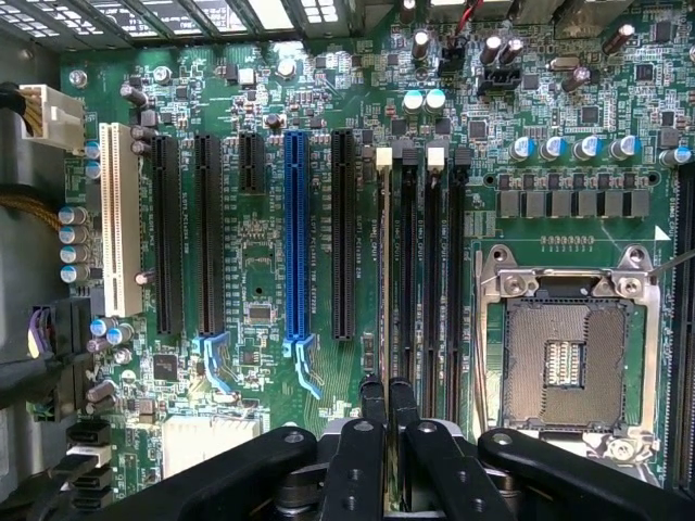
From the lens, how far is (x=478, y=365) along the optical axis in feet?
0.61

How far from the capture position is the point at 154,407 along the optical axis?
0.21m

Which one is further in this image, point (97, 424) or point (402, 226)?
point (97, 424)

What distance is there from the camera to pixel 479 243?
0.19 m

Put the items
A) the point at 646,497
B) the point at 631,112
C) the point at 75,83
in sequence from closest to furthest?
the point at 646,497, the point at 631,112, the point at 75,83

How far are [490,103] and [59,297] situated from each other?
219 mm

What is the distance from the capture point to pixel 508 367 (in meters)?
0.19

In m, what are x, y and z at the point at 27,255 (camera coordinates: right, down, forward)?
(-0.144, -0.004, 0.191)

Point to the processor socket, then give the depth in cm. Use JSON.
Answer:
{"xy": [565, 364], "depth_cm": 18.4}

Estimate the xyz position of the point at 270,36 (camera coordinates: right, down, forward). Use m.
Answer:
(-0.034, -0.101, 0.187)

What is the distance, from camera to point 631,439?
182 mm

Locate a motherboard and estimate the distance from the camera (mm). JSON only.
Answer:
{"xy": [261, 271], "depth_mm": 197}

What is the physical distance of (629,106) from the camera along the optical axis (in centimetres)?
17.6

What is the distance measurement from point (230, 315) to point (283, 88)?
0.350 ft

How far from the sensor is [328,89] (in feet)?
0.62

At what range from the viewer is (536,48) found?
179 millimetres

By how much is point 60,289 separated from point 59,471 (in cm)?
8.4

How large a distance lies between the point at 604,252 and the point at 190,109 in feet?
0.64
